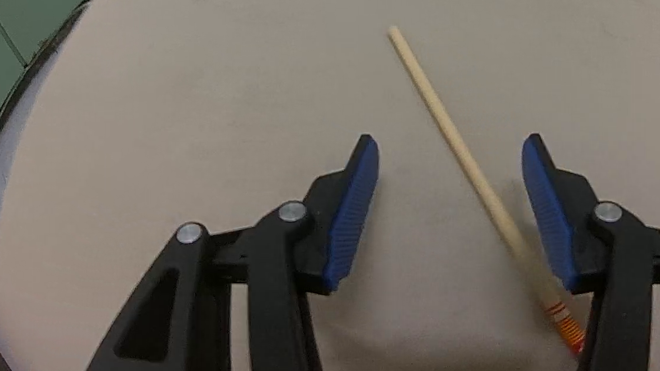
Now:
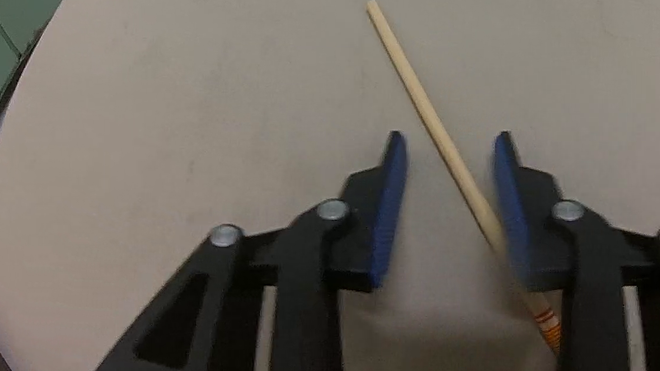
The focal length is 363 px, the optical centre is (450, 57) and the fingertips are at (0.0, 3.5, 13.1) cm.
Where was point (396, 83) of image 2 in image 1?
[419, 102]
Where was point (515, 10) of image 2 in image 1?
[525, 33]
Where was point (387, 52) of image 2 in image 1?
[409, 73]
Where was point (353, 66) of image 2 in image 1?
[377, 86]
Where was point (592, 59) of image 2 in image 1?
[597, 77]
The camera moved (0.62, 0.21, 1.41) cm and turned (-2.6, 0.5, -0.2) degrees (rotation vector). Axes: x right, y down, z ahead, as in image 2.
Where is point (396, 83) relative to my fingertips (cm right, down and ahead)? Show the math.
In image 1: (419, 102)
Lens distortion: small
With the camera's turn undone = (419, 102) rotated by (2.6, -0.5, 0.2) degrees = (416, 85)
Parallax in x = 416 - 396 = 20 px
Pixels from centre = 416 - 450 = -34 px
Depth = (focal length * move right - pixels from centre * move ahead) / parallax = (363 * 0.62 - (-34) * 1.41) / 20 = (225.06 - (-47.94)) / 20 = 273 / 20 = 13.7 cm
Right of the camera = (x - centre x) * depth / focal length = (396 - 450) * 13.7 / 363 = -2.0 cm
Down from the camera = (y - centre y) * depth / focal length = (83 - 57) * 13.7 / 363 = 1.0 cm
From the fingertips = (right, down, depth) - fingertips = (-2.0, 1.0, 13.7) - (0.0, 3.5, 13.1) = (-2.0, -2.5, 0.6) cm
If I closed now, would that point be between the fingertips? no
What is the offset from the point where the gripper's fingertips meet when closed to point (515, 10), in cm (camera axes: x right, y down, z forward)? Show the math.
In image 1: (525, 33)
Lens distortion: small
With the camera's turn undone = (525, 33) rotated by (2.6, -0.5, 0.2) degrees = (522, 17)
Parallax in x = 522 - 515 = 7 px, too small to triangulate
Depth by eye: about 17.5 cm
Right of the camera = (x - centre x) * depth / focal length = (515 - 450) * 17.5 / 363 = 3.1 cm
Down from the camera = (y - centre y) * depth / focal length = (10 - 57) * 17.5 / 363 = -2.3 cm
From the fingertips = (right, down, depth) - fingertips = (3.1, -2.3, 17.5) - (0.0, 3.5, 13.1) = (3.1, -5.8, 4.4) cm
If I closed now, would that point be between the fingertips? no
